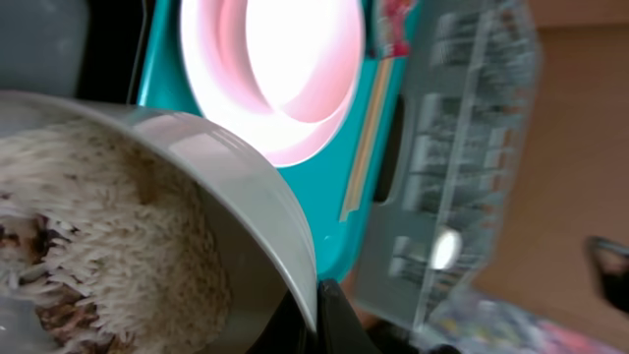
Relative to the camera, pixel [150, 179] sits at a depth of 110 millimetres.
Comparing pixel [150, 42] with pixel [205, 307], the nearer to the camera is pixel [205, 307].
The photo places pixel [496, 286] at a depth of 920 millimetres.
The distance between the lens and pixel [451, 132] is 393 millimetres.
Along the viewing axis, pixel [536, 134] lies beyond pixel [190, 214] by 767 millimetres.
As the crow flies, pixel [190, 214] to pixel [451, 132] is 357 millimetres.
A straight line from pixel [496, 286] to pixel [150, 179] would be 1046 millimetres long.
The actual distance between pixel [205, 307] and pixel [536, 134] is close to 1022 millimetres.
